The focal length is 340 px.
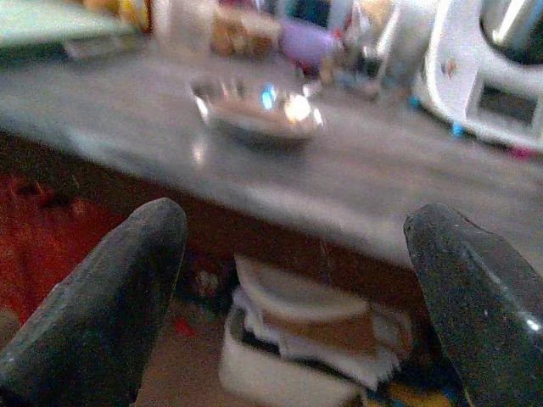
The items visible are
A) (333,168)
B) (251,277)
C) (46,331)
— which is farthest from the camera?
(251,277)

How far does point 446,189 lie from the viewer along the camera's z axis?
1.186 ft

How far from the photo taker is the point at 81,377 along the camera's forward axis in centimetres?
5.6

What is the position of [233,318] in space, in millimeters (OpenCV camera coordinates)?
(-80, 254, 732)

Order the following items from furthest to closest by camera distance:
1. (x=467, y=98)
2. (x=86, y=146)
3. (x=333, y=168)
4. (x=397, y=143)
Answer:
(x=467, y=98) → (x=397, y=143) → (x=333, y=168) → (x=86, y=146)

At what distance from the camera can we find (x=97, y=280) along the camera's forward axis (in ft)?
0.205

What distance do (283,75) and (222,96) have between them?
0.222m

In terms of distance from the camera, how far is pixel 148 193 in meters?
0.273

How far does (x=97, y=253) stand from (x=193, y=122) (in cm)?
27.4

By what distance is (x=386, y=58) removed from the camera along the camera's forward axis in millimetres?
711

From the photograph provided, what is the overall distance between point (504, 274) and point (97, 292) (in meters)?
0.075

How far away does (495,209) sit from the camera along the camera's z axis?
355 millimetres

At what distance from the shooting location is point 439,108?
0.580m

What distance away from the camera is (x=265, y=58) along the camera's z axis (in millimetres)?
642

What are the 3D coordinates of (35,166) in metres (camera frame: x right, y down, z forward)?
(-0.195, -0.027, 0.283)

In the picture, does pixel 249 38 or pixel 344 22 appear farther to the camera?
pixel 344 22

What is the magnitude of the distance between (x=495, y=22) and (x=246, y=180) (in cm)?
58.5

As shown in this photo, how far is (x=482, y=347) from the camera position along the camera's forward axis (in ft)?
0.221

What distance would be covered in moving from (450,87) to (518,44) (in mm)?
134

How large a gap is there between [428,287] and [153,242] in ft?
0.229

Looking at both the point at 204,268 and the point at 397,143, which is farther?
the point at 204,268

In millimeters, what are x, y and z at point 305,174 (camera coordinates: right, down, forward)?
(29, -22, 303)

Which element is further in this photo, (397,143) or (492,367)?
(397,143)
